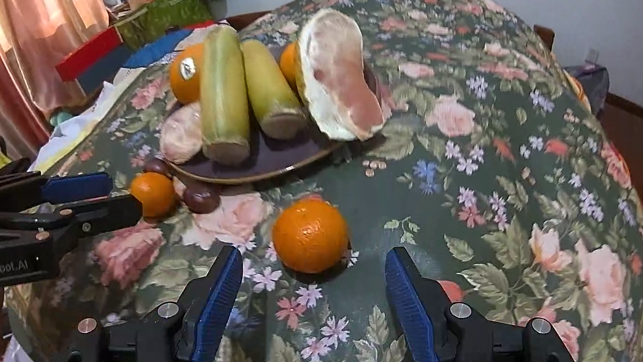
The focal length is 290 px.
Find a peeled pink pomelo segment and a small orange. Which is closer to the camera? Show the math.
Peeled pink pomelo segment: pixel (345, 108), depth: about 18.1 cm
Small orange: pixel (311, 238), depth: about 12.9 cm
Depths: 12.9 < 18.1
Closer to the camera: small orange
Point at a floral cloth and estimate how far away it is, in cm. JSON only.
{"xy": [489, 172], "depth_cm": 17.0}
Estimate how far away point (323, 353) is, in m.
0.115
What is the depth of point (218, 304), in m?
0.083
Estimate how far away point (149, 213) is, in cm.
17.5
